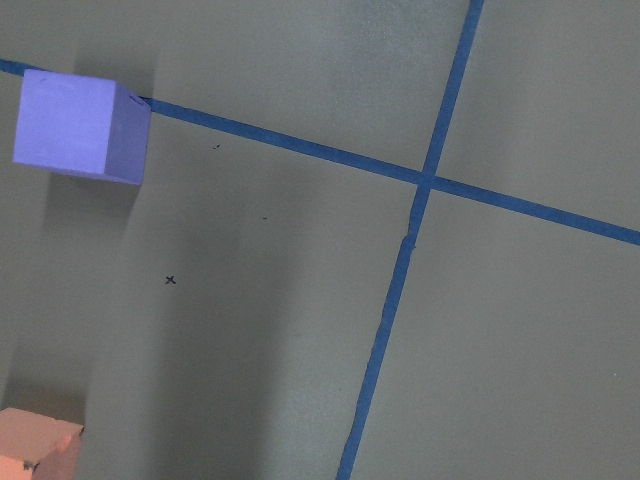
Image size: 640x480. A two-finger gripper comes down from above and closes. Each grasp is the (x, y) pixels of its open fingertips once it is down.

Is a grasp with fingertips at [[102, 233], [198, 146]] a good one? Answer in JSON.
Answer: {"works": false, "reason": "misses"}

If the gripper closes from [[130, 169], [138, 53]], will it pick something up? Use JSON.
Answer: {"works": false, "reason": "finger_hits_object"}

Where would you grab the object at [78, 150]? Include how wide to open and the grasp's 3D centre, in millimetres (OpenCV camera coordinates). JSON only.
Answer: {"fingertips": [[77, 189], [100, 76]], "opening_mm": 80, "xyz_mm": [-161, -73, 320]}

